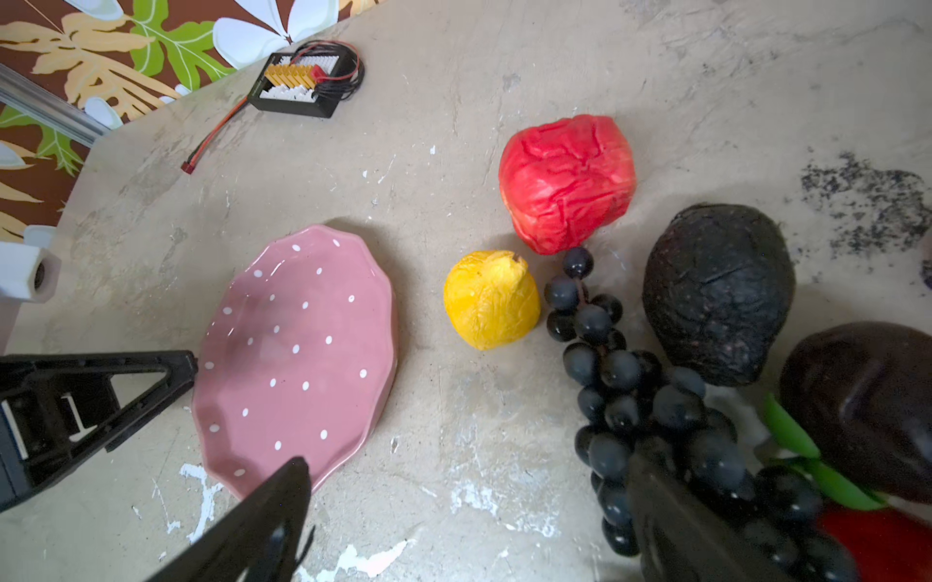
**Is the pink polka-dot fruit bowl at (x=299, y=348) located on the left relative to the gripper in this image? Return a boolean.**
true

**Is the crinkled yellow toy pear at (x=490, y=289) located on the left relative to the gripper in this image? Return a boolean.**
false

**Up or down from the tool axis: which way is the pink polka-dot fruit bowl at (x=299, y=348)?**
It's down in the gripper's frame.

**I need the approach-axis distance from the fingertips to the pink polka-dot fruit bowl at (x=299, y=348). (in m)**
Roughly 0.15 meters ahead of the tips.

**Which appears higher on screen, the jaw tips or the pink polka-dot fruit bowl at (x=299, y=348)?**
In the photo, the pink polka-dot fruit bowl at (x=299, y=348) appears higher than the jaw tips.

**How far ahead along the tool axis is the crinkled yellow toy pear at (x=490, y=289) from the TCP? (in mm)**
Still 95 millimeters.

